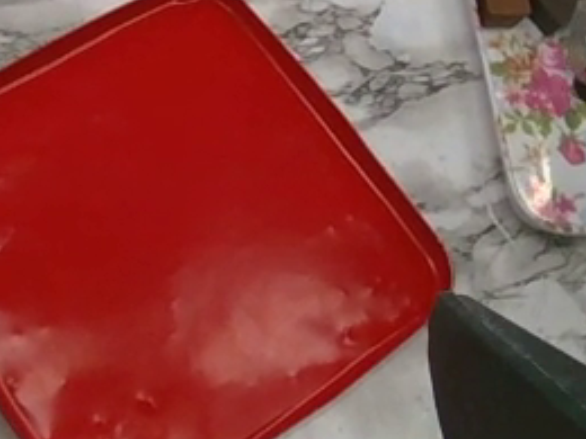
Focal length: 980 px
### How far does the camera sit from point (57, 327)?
~37 centimetres

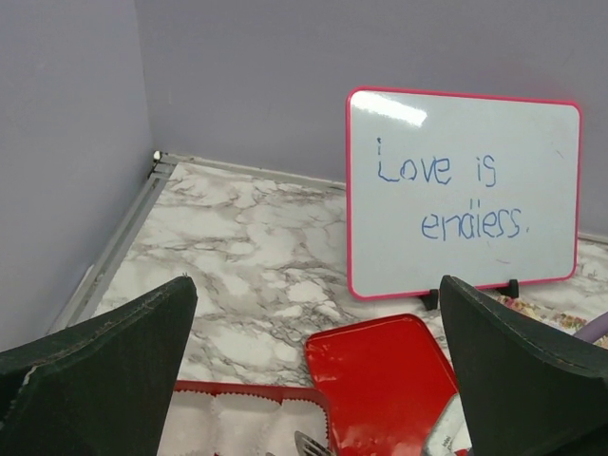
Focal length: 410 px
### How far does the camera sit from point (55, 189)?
~52 centimetres

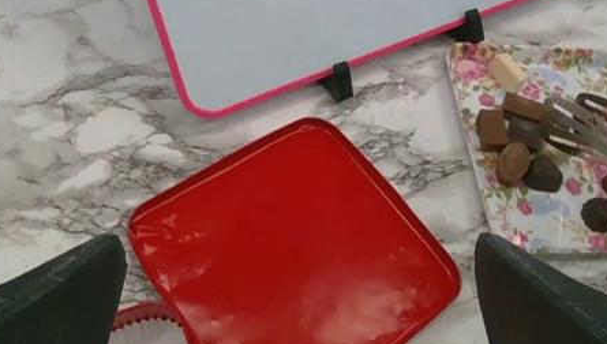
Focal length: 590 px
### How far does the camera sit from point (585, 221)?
~48 centimetres

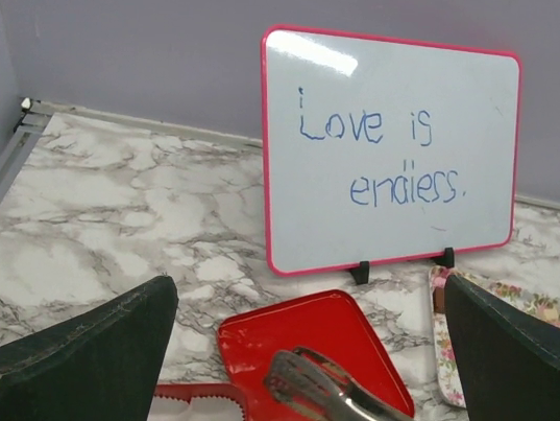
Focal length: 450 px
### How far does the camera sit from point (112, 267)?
~55 centimetres

